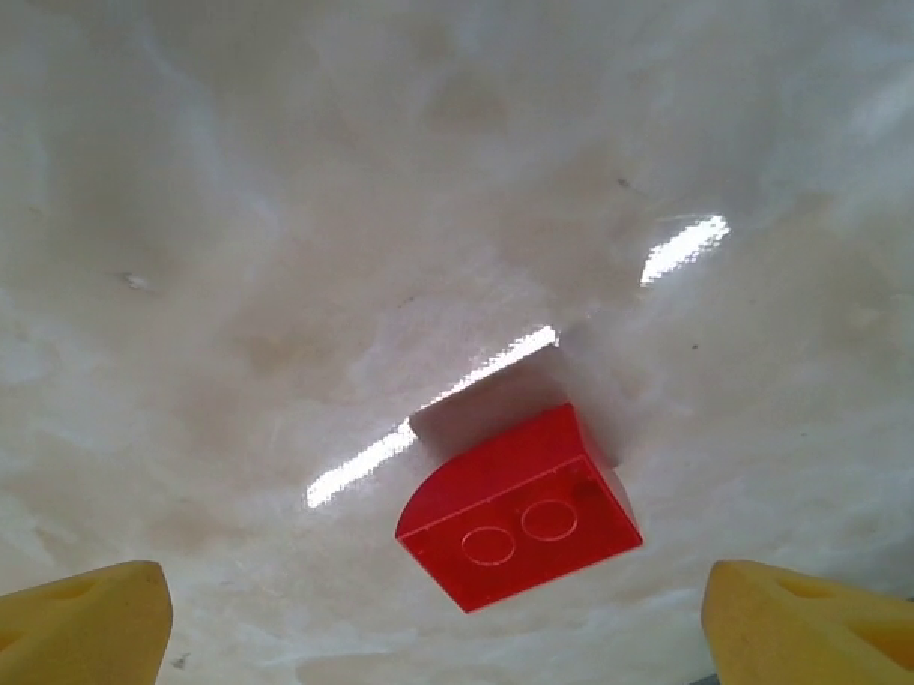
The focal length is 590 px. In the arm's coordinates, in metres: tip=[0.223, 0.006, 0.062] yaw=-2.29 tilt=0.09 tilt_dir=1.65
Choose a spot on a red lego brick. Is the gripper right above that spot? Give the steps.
Red lego brick: at (528, 506)
Going straight down, the gripper lands at: (449, 396)
Error right in the picture ~ 0.017 m
Error up in the picture ~ -0.015 m
Picture right, in the arm's axes = (cos(yaw), sin(yaw)) = (cos(-2.29), sin(-2.29)) = (-0.659, -0.752)
Picture up, in the arm's axes = (-sin(yaw), cos(yaw)) = (0.752, -0.659)
Move = error right * picture right + error up * picture up = 0.017 * (-0.659, -0.752) + (-0.015) * (0.752, -0.659) = (-0.022, -0.003) m
Target = tip + move = (0.223, 0.006) + (-0.022, -0.003) = (0.201, 0.003) m
Length of the move = sqrt((-0.022)**2 + (-0.003)**2) = 0.022 m
Lined up (within 0.02 m)? 0.022 >= 0.02, so no
